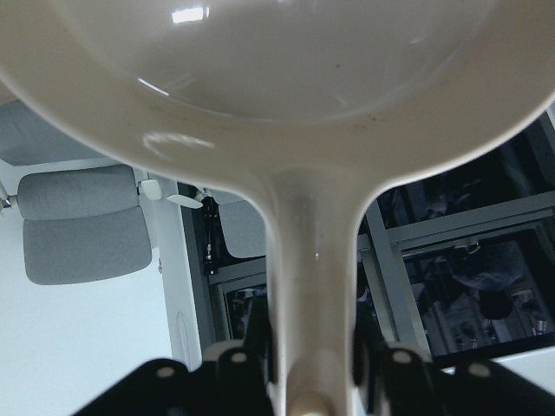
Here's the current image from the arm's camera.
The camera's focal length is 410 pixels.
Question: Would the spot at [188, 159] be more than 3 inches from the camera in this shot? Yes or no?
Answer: Yes.

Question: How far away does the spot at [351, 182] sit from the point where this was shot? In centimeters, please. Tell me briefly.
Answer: The distance between the lens and the spot at [351, 182] is 13.7 centimeters.

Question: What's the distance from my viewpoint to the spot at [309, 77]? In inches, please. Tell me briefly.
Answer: From the viewpoint of this photo, the spot at [309, 77] is 6.9 inches away.

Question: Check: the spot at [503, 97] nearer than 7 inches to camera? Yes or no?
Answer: Yes.

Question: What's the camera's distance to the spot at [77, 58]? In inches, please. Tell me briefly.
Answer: Looking through the camera, the spot at [77, 58] is about 5.8 inches away.

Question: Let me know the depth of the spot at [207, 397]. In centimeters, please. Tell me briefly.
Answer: In this image, the depth of the spot at [207, 397] is roughly 9.7 centimeters.

